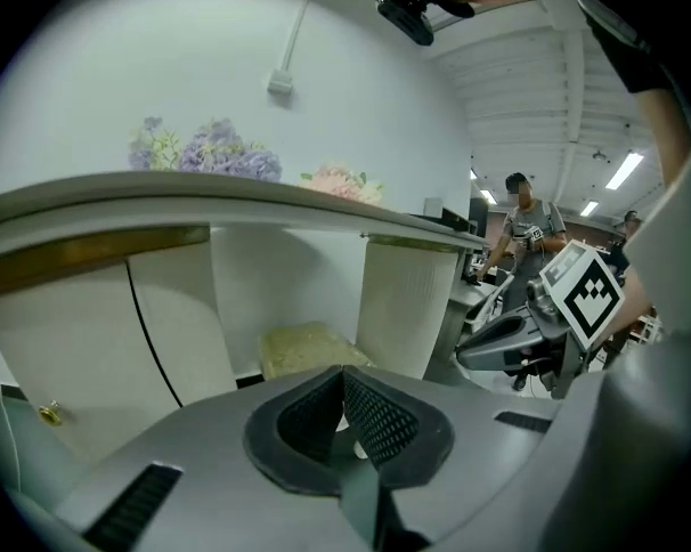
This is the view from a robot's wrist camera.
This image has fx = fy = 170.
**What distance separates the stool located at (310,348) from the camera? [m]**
Roughly 0.441 meters from the viewpoint.

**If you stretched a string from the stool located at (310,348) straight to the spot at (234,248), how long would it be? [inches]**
Looks like 16.7 inches.

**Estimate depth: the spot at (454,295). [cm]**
It's roughly 95.1 centimeters from the lens.

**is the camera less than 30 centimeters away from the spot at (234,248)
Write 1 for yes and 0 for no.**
0

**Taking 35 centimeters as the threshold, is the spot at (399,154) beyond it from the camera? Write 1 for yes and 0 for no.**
1

